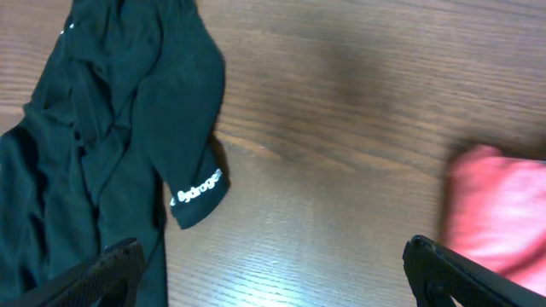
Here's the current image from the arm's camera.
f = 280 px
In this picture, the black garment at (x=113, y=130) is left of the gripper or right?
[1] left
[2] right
1
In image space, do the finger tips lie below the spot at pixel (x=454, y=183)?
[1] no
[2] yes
2
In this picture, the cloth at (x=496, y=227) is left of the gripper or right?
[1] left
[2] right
2
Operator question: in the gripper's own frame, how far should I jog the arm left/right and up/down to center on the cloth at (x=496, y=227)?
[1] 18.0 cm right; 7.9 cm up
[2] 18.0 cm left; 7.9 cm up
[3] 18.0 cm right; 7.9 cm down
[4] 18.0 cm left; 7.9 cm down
3
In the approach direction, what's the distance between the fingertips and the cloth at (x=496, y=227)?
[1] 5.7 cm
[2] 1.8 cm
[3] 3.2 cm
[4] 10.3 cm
4
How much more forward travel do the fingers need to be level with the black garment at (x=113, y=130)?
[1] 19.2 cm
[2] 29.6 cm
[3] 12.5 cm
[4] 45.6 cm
1
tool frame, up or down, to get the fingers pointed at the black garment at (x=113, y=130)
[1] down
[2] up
1
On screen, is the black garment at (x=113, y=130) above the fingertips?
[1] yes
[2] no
1
